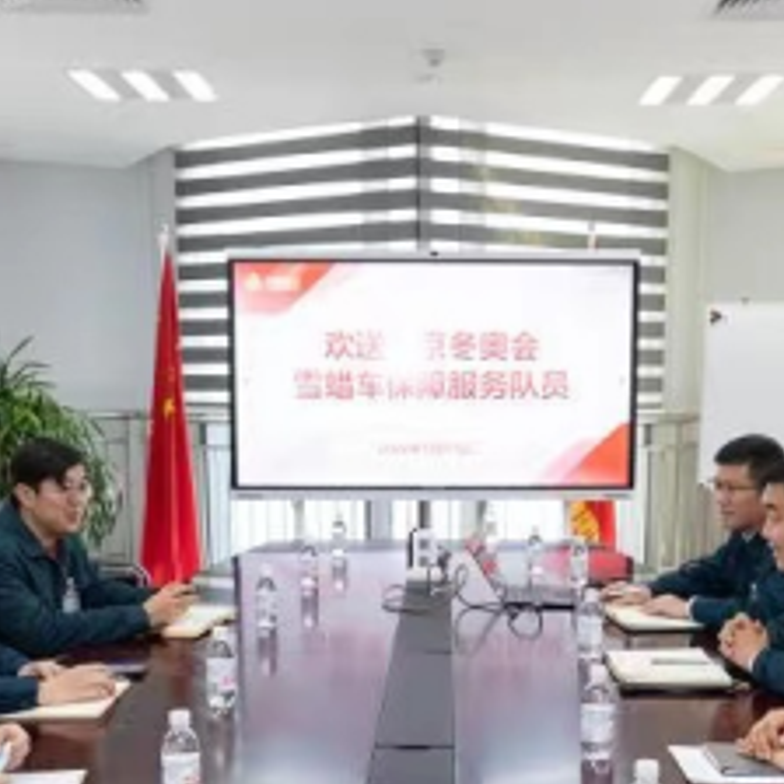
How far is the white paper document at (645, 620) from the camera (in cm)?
318.9
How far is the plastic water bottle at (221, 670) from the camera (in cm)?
241.2
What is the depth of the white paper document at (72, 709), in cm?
235.9
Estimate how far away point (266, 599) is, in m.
3.173
